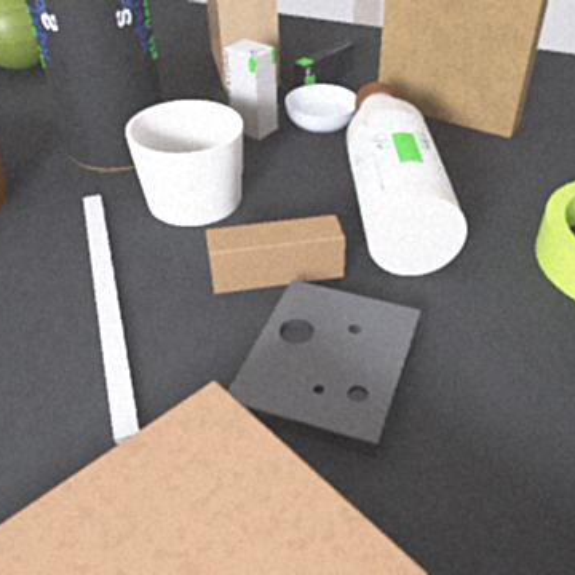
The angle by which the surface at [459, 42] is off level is 90 deg.
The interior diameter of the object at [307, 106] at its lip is 5 centimeters.
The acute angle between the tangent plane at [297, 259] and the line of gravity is 0 deg.
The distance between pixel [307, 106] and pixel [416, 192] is 20 centimeters.
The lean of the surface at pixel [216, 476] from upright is 90 deg.
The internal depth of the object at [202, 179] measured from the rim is 4 centimeters.
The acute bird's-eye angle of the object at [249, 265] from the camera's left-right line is 10 deg.
